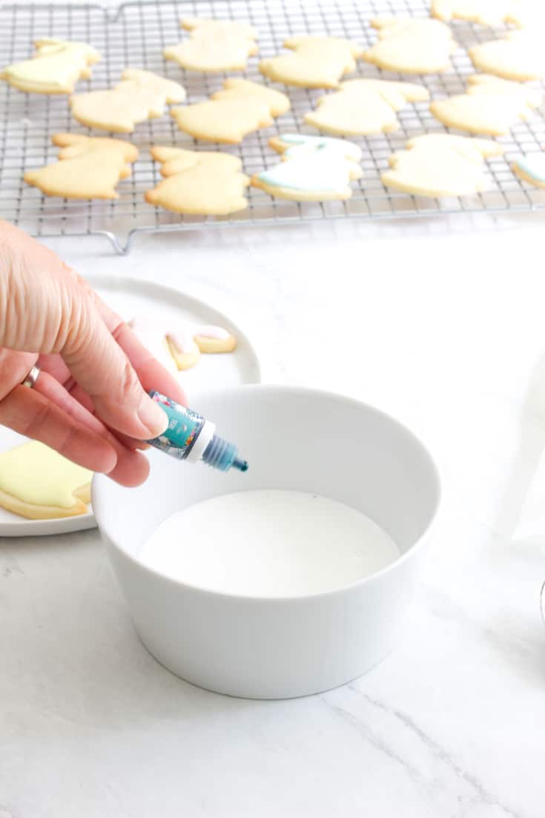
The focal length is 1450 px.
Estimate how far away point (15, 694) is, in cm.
58.1
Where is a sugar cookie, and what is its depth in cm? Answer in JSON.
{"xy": [441, 166], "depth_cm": 90.4}
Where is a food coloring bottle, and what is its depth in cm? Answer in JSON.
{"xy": [194, 437], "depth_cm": 56.2}
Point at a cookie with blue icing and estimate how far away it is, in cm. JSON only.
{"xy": [311, 168], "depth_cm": 88.8}
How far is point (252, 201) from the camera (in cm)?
92.1
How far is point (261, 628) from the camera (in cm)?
53.2
